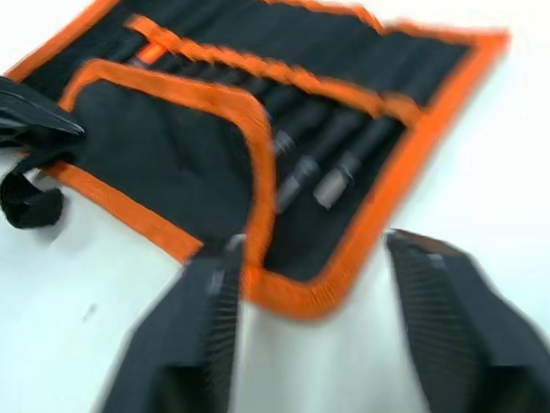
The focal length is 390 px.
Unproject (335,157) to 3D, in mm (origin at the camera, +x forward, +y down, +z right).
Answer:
(136, -17, 21)

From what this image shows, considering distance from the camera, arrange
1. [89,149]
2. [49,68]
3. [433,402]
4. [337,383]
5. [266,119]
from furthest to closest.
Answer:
[49,68]
[89,149]
[266,119]
[337,383]
[433,402]

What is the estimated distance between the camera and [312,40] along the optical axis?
0.18 meters

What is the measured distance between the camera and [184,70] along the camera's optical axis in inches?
7.46

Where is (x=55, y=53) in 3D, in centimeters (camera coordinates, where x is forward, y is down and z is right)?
(22.1, -8.6, -12.4)

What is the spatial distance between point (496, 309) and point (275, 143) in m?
0.09

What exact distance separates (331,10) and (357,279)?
0.14 m

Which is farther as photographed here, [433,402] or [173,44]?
[173,44]

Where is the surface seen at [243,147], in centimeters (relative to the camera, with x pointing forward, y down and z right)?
(13.4, -2.0, -1.1)

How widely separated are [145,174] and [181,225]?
29 millimetres

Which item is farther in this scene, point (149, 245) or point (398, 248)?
point (149, 245)

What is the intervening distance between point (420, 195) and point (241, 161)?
0.06 metres

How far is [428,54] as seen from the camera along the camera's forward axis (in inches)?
6.05

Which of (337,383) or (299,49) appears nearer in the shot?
(337,383)

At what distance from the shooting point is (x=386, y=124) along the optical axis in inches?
5.40

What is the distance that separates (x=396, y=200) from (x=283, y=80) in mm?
74

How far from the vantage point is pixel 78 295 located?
0.14 metres

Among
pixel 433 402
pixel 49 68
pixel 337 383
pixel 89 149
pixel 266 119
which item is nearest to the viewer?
pixel 433 402

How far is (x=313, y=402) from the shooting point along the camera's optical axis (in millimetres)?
97

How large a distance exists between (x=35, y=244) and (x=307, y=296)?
120 millimetres

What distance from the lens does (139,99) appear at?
0.17 m

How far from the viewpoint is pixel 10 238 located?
0.17m

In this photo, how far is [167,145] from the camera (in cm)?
14.9
